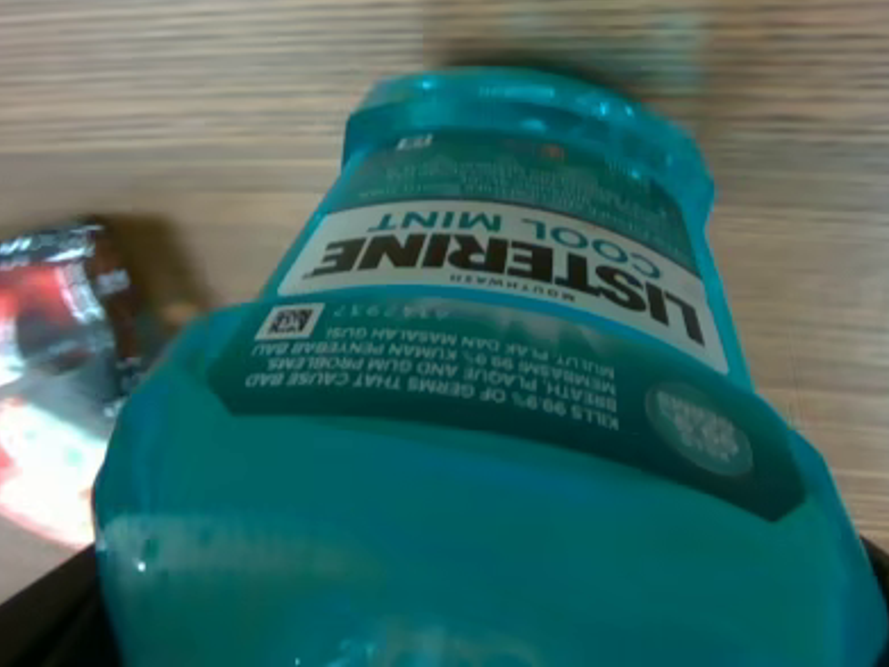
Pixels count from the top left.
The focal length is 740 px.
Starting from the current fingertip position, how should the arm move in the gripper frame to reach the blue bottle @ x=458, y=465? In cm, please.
left: 0.2 centimetres, up: 3.0 centimetres, back: 2.3 centimetres

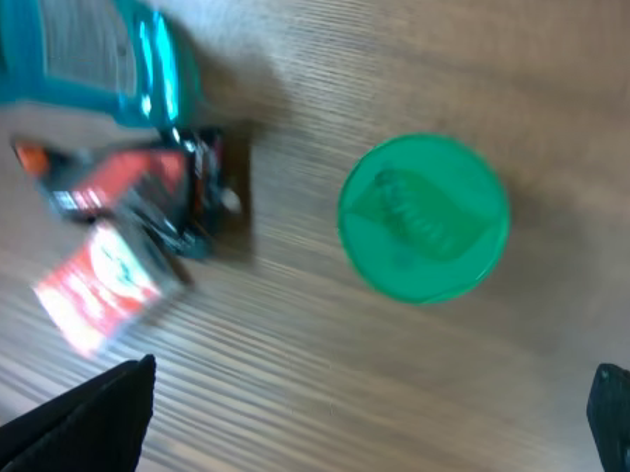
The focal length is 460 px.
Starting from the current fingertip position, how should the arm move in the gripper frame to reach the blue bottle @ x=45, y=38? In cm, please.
left: 14.0 centimetres, up: 6.1 centimetres, forward: 13.4 centimetres

